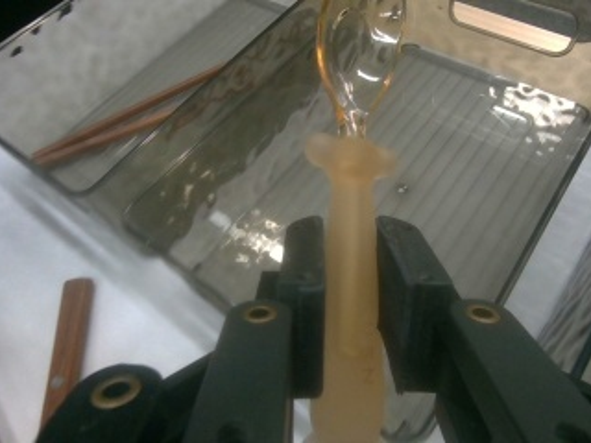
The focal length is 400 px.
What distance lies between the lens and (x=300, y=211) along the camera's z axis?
0.26m

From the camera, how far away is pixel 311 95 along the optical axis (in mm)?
266

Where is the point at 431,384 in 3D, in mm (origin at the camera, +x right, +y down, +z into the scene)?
(24, 29, 71)

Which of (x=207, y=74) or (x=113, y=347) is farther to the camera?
(x=207, y=74)

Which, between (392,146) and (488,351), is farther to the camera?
(392,146)

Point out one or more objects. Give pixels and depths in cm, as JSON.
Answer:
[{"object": "pale spoon", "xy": [348, 277], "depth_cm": 8.1}]

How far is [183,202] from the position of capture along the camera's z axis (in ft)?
0.70

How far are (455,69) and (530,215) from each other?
0.13m

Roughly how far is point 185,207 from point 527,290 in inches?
7.54

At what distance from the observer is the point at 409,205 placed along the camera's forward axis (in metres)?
0.25

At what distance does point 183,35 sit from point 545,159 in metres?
0.32

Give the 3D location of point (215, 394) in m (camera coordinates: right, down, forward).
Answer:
(-0.010, 0.022, 0.051)

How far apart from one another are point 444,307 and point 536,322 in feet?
0.58

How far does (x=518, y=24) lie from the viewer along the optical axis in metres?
0.26

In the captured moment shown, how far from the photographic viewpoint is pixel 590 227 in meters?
0.23

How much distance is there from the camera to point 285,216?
260mm

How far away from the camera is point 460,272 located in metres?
0.23
